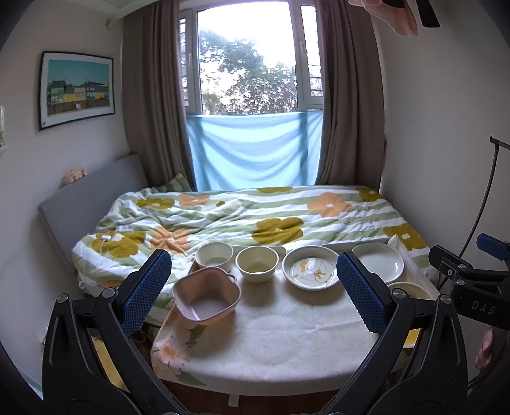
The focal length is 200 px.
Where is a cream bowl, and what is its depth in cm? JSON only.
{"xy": [256, 263], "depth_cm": 55.0}
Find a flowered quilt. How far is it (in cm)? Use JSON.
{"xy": [255, 217], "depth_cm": 118.6}
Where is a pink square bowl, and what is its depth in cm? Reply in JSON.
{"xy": [206, 297], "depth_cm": 46.3}
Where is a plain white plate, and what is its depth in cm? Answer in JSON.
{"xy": [379, 262], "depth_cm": 50.5}
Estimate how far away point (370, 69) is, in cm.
115.2
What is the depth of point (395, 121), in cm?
113.3
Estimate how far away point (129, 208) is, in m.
1.06
